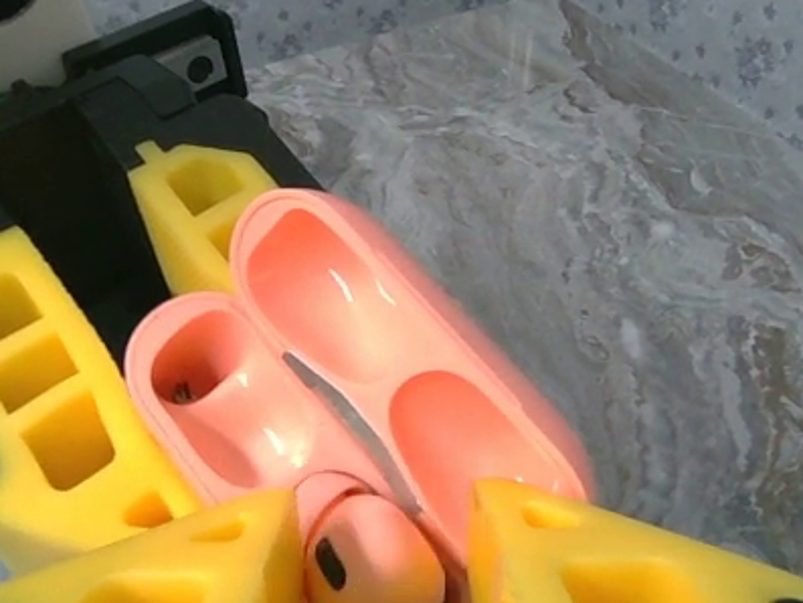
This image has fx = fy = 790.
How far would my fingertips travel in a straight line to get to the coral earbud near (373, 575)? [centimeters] 1.3 centimeters
